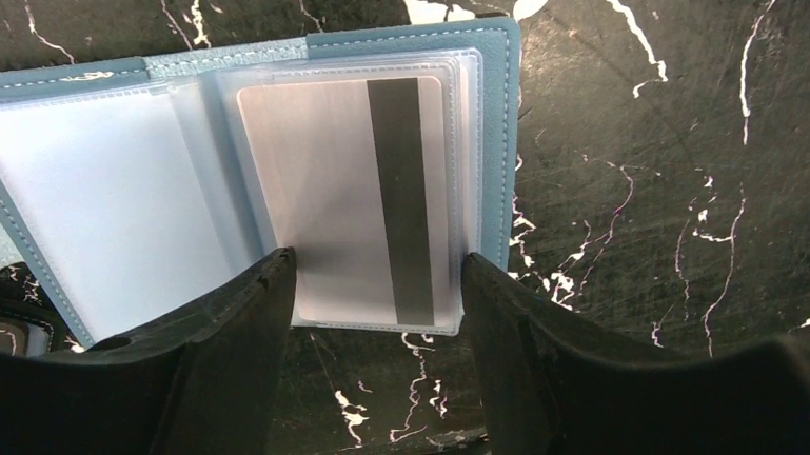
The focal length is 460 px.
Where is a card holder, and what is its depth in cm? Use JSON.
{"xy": [197, 160], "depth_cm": 13.0}
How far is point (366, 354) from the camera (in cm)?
18.9
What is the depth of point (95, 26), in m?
0.121
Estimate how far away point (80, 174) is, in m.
0.126
